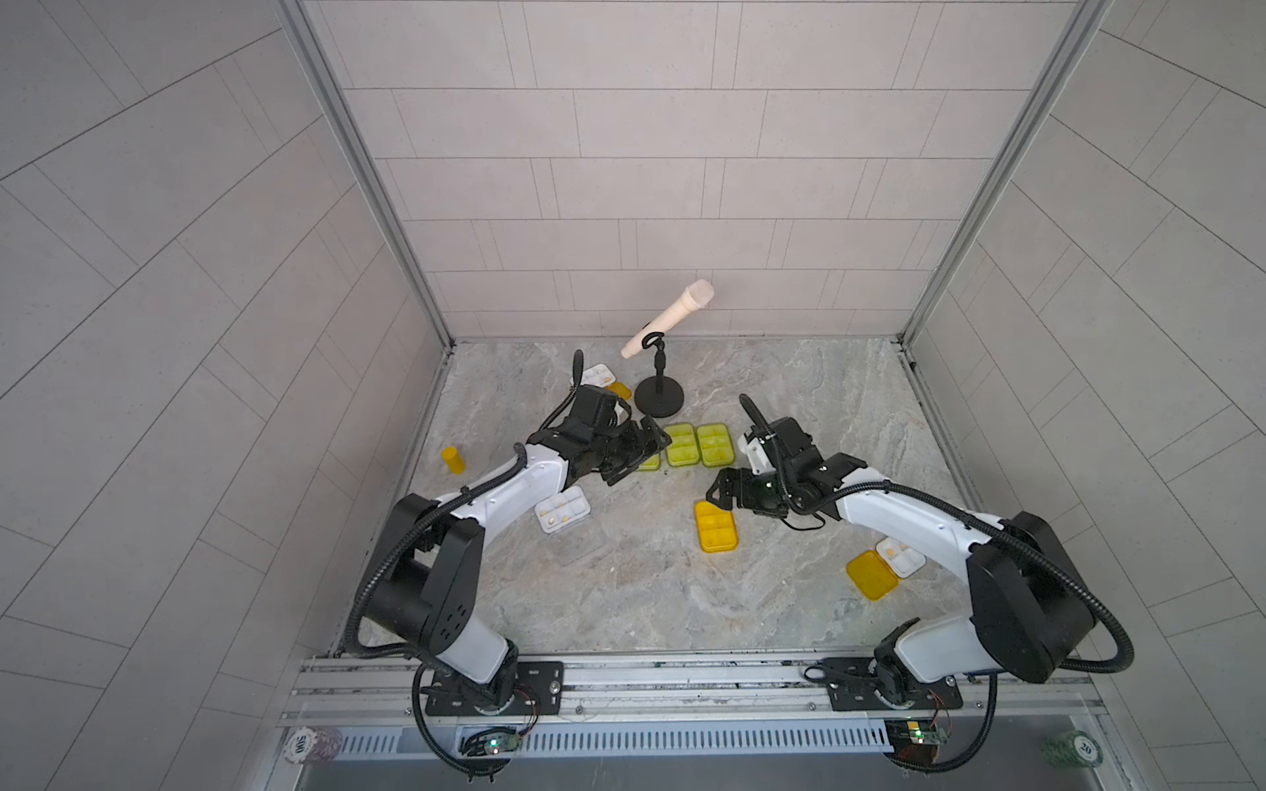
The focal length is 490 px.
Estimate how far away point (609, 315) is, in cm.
121.3
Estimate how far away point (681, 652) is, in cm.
78.7
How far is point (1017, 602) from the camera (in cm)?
42.3
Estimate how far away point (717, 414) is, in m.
1.09
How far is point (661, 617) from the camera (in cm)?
81.2
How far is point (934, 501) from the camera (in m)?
0.53
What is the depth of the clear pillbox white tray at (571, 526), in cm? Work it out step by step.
Endpoints: (549, 536), (593, 515)
Real size ≈ 8.7 cm
Size in pixels = √((593 - 549)² + (536 - 515)²) = 49 px
Depth = focal length × real size / size in pixels = 490 × 8.7 / 49 = 87.0 cm
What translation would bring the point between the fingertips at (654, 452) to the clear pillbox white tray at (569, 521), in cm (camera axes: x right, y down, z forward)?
-15.8, 13.1, 1.7
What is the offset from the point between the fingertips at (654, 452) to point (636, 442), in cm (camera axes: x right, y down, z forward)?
-2.8, -3.1, -9.8
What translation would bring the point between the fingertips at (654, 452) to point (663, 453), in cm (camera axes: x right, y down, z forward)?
1.8, 2.0, 12.1
